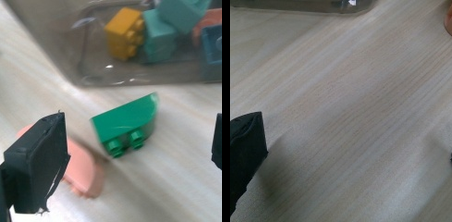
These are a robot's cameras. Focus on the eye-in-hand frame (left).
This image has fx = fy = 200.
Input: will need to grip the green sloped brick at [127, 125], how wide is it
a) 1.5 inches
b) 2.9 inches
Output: a) 1.5 inches
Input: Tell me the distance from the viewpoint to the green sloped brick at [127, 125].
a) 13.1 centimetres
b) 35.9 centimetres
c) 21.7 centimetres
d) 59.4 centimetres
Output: a) 13.1 centimetres
